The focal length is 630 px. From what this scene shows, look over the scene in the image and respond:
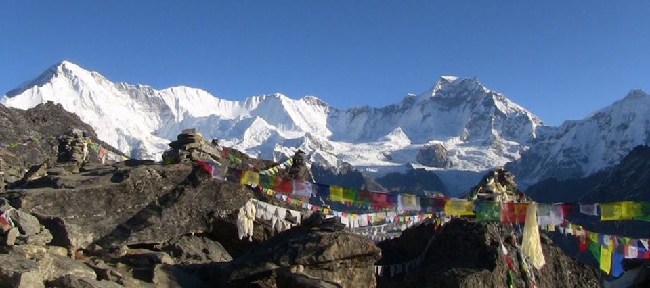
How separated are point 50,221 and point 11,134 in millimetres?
44514

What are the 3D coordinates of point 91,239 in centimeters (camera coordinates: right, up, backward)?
(-585, -239, -1581)

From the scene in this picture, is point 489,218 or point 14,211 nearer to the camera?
point 14,211

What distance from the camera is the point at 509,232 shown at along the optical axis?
63.3 ft

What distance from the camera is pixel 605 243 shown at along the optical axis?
2098 cm

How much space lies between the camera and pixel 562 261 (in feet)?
66.7

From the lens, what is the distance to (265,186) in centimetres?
2070

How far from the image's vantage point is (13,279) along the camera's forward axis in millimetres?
10219

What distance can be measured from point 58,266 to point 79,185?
6410 mm

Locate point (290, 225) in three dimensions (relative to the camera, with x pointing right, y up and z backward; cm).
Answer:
(-112, -266, -2066)

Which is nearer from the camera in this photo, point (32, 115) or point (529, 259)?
point (529, 259)

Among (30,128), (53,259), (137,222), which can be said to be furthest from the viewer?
(30,128)

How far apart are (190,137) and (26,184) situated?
18.4 ft

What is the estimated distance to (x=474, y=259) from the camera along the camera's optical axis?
1761cm

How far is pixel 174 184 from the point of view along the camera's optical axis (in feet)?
61.7

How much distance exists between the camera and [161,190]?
18.4 meters

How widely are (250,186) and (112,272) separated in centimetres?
932

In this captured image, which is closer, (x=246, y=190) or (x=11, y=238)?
(x=11, y=238)

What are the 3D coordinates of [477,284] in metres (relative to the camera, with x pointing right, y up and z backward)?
(4.03, -3.71, -16.69)

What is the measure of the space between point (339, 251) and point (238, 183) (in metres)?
6.74

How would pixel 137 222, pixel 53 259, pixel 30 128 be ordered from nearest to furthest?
1. pixel 53 259
2. pixel 137 222
3. pixel 30 128

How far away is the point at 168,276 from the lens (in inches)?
504

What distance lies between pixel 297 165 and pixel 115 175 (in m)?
10.6
